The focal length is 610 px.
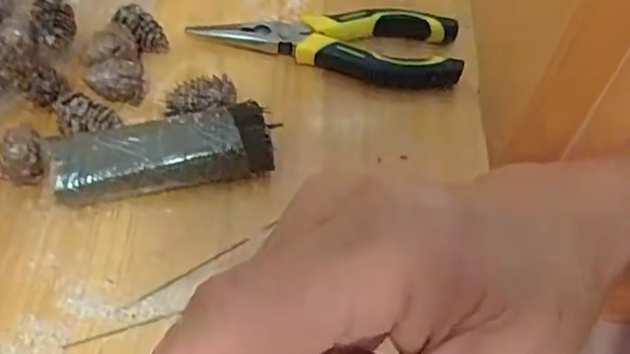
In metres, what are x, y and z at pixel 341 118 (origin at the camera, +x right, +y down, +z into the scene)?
(0.015, -0.034, 0.350)

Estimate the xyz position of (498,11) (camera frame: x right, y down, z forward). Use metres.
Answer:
(0.157, -0.143, 0.525)

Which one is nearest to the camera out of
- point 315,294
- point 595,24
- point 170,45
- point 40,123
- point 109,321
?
point 315,294

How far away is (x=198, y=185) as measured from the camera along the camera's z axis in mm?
307

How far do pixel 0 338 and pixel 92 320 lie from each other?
0.038 meters

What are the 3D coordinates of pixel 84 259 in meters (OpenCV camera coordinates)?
(-0.108, 0.039, 0.288)

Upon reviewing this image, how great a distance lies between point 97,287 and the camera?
0.279 meters

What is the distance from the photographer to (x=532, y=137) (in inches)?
24.32

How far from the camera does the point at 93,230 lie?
296 millimetres

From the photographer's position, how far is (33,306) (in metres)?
0.272

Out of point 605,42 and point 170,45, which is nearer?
point 170,45

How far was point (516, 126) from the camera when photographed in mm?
612

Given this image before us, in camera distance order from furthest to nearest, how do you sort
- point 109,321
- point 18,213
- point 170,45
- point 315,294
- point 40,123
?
point 170,45
point 40,123
point 18,213
point 109,321
point 315,294

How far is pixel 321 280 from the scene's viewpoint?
0.119 metres

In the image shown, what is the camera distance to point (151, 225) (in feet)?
0.980

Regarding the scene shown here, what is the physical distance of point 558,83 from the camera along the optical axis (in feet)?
1.894

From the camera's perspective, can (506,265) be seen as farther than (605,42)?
No

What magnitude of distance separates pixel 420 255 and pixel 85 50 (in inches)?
11.42

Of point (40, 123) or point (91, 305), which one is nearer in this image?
point (91, 305)

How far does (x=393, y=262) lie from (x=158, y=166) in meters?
0.202

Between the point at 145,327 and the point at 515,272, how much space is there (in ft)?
0.617

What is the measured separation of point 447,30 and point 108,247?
0.236 metres

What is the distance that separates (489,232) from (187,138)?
202 millimetres
